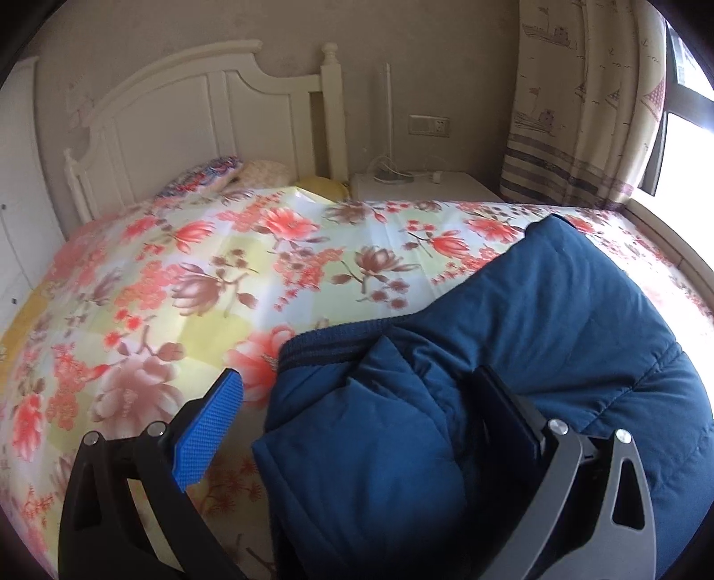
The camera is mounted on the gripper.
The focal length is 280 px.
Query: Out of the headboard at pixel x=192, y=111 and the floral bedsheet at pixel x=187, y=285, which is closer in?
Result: the floral bedsheet
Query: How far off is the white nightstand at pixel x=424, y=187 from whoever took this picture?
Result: approx. 0.889 meters
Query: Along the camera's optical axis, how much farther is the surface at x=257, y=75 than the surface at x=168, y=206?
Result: approx. 0.389 meters
